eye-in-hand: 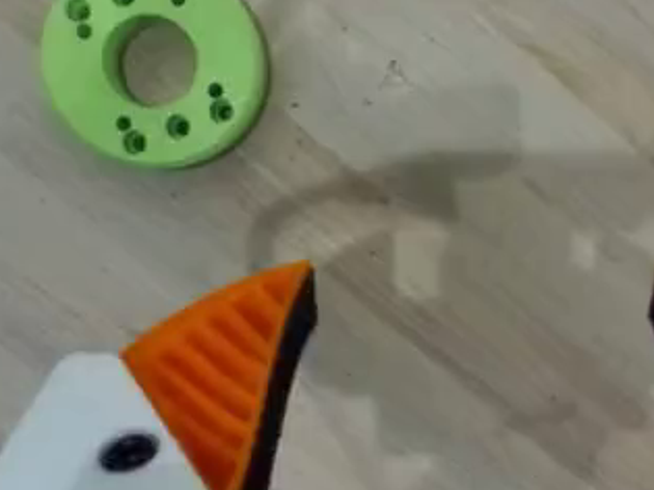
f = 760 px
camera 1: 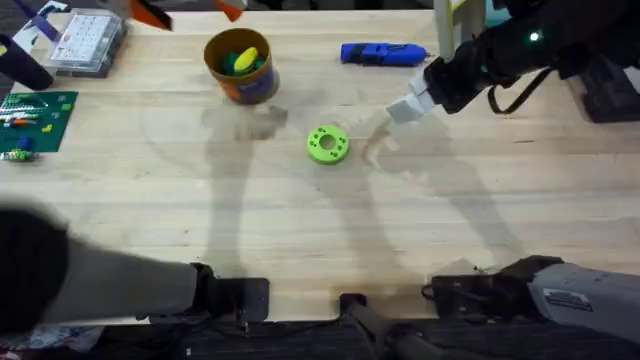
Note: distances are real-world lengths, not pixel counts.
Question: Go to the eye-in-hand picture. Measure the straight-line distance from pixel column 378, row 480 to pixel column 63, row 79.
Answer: 9.0 in

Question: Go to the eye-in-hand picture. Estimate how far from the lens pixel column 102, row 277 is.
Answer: 14.5 in

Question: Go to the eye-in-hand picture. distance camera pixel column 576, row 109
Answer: 13.5 in

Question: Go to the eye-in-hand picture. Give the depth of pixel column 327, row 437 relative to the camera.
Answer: 14.5 in

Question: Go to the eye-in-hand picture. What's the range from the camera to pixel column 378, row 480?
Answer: 14.5 in

